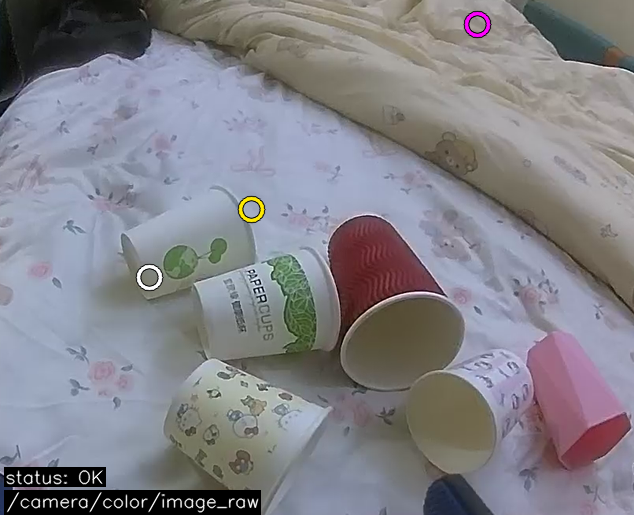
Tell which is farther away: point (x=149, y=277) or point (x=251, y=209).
That would be point (x=251, y=209).
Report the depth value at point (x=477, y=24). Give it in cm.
It's about 105.4 cm away.
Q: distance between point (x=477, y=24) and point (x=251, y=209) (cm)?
Approximately 92.9 cm.
